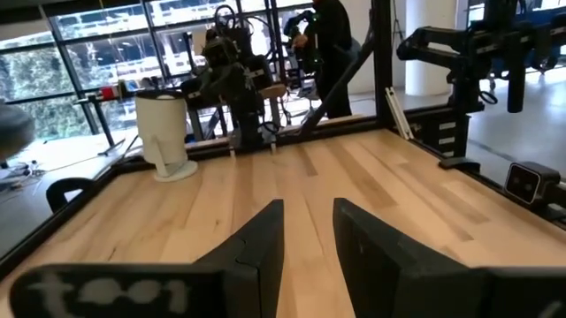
What's the distance from my viewpoint to the spot at (138,120)? (in millimetres) No need to be exact. -> 619 mm.
Between the spot at (484,79) and the spot at (466,263), which is further from where the shot was taken? -> I think the spot at (484,79).
The spot at (130,302) is how far from the camera? (in millimetres) No need to be exact. -> Roughly 36 mm from the viewpoint.
What distance is the spot at (152,97) from the camera at? (in millimetres) No need to be exact. -> Maybe 596 mm.
Estimate how far from the lens the spot at (245,185) is. (in millimetres) No need to be exact. -> 571 mm or so.
